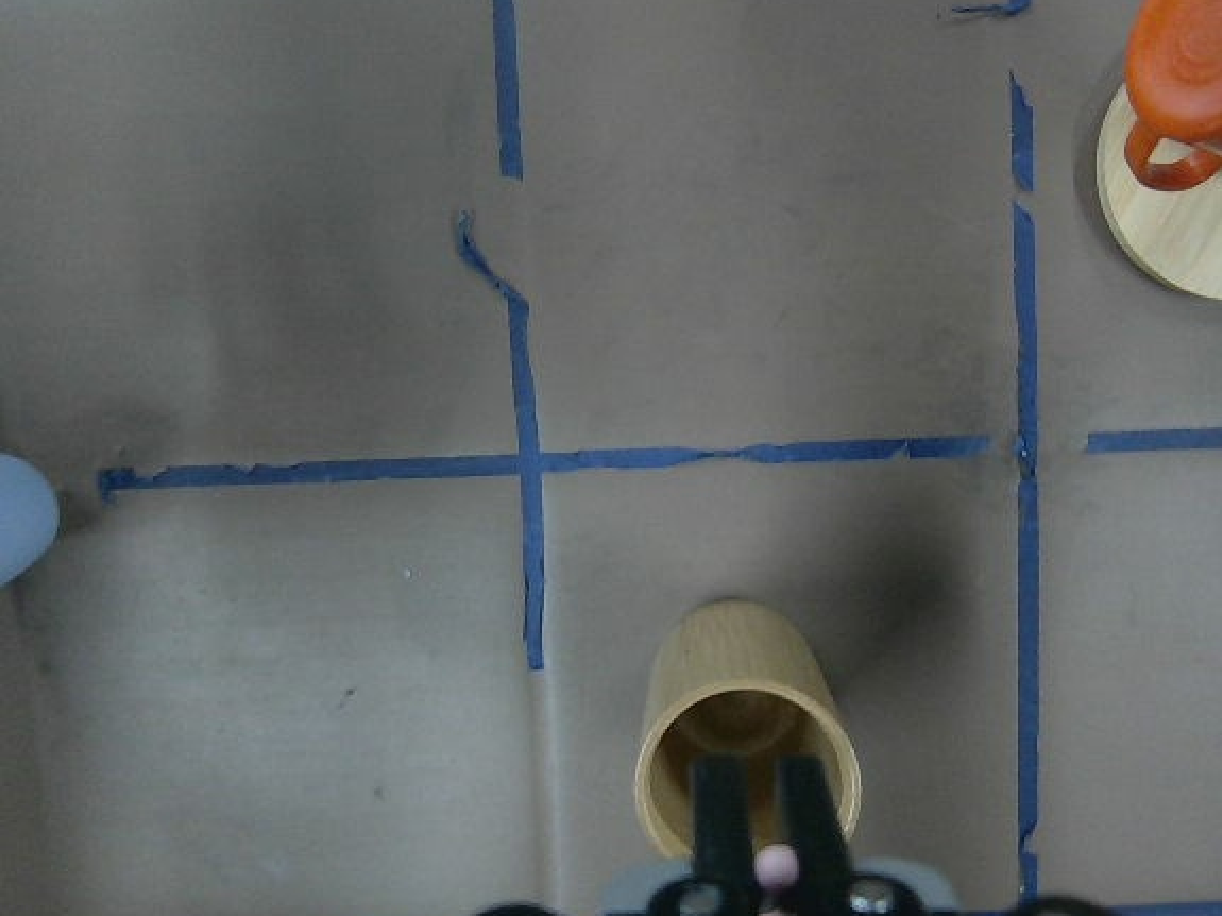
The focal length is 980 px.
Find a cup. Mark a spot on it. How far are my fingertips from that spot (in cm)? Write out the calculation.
Where the fingertips would meet: pixel (759, 826), depth ≈ 16.0 cm
Cup: pixel (738, 685), depth ≈ 34.6 cm
Forward = object depth - fingertip depth = 34.6 - 16.0 = 18.6 cm
Right of the fingertips ≈ 0.5 cm
Down from the fingertips ≈ 2.1 cm
Total distance = √(forward² + right² + down²) = √(18.6² + 0.5² + 2.1²) = 18.7 cm
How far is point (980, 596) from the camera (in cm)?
47.1
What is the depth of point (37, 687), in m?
0.479
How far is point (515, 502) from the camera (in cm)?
46.8
